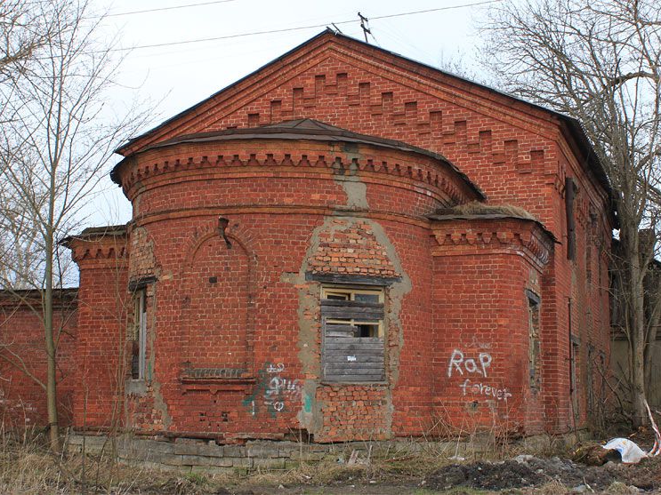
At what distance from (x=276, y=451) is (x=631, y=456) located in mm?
5386

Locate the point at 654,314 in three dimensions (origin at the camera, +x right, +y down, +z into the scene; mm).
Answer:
(8233, 1696, 21629)

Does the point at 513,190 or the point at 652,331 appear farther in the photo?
the point at 652,331

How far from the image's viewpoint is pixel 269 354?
39.3ft

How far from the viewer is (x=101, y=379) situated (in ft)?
48.4

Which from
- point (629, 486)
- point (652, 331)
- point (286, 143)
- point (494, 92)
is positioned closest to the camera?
point (629, 486)

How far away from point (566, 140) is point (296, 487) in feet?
29.7

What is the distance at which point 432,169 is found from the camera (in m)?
13.6

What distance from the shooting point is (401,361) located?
503 inches

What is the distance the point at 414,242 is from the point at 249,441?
4.00 metres

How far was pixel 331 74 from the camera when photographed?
663 inches

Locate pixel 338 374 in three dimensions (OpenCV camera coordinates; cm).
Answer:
(12, 183, 1223)

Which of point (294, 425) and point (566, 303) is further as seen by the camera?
point (566, 303)

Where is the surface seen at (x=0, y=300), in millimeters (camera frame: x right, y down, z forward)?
(-6773, 1095, 17450)

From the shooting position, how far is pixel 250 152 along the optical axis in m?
12.5

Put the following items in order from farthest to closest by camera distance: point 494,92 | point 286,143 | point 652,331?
point 652,331
point 494,92
point 286,143

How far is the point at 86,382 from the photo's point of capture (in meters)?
14.9

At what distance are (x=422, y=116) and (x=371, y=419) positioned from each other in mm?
6492

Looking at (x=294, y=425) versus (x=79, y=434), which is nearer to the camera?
(x=294, y=425)

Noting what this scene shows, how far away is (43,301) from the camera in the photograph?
49.2ft

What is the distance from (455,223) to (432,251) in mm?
596

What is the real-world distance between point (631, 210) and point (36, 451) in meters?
14.8

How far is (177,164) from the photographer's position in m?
12.9
